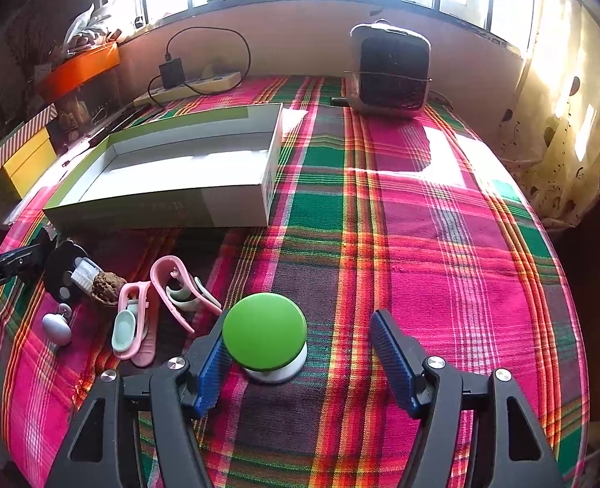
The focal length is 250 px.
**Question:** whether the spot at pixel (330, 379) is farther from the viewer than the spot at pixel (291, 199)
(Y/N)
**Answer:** N

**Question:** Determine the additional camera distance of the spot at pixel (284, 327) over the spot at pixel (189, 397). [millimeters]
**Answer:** 29 mm

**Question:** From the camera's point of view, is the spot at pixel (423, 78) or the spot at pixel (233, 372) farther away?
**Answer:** the spot at pixel (423, 78)

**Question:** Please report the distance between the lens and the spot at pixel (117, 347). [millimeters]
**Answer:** 90 mm

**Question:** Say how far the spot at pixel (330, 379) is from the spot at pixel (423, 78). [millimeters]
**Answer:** 351 mm

